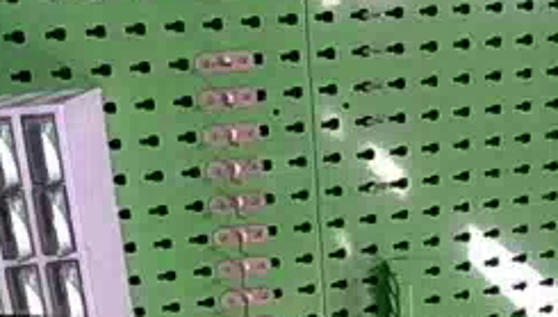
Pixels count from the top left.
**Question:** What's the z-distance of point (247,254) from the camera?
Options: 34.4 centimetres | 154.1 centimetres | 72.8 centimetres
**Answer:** 72.8 centimetres

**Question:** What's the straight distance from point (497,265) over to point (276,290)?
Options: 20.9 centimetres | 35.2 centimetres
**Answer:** 35.2 centimetres

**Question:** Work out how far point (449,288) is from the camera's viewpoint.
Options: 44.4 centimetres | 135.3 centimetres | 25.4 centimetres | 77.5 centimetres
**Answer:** 77.5 centimetres

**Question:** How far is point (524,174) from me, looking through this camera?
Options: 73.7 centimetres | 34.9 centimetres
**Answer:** 73.7 centimetres

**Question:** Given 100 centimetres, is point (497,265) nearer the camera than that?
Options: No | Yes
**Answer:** Yes

